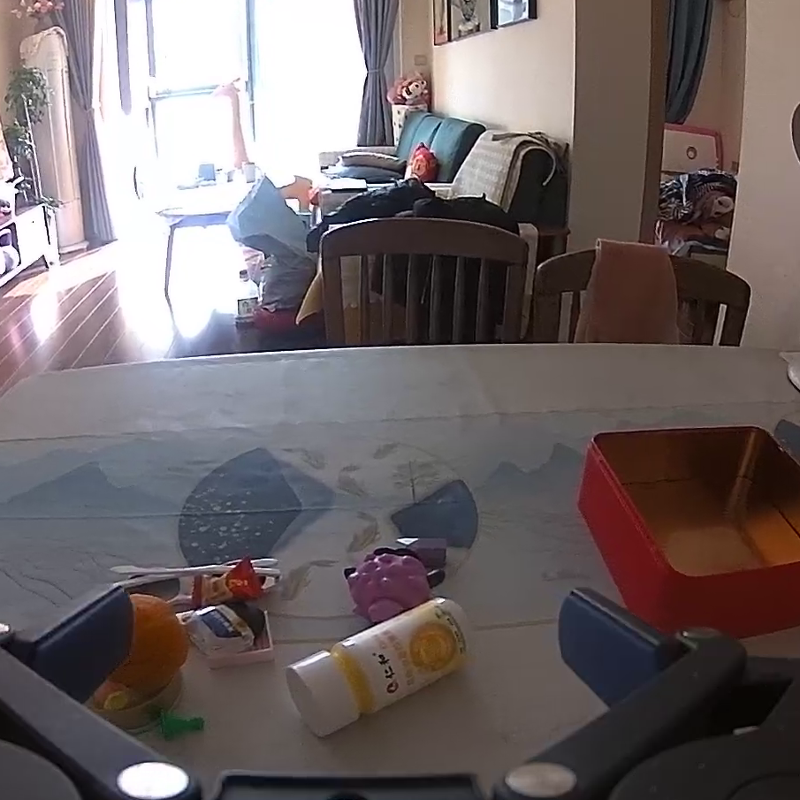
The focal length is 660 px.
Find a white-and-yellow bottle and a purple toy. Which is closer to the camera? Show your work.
White-and-yellow bottle: pixel (381, 662), depth ≈ 34.3 cm
Purple toy: pixel (385, 582), depth ≈ 39.9 cm
Depths: 34.3 < 39.9
Answer: white-and-yellow bottle
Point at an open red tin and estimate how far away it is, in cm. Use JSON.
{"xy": [722, 534], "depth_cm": 48.4}
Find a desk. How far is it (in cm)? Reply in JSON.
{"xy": [540, 400], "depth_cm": 68.8}
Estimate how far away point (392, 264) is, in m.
1.45
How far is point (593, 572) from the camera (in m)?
0.46
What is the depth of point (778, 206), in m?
1.03
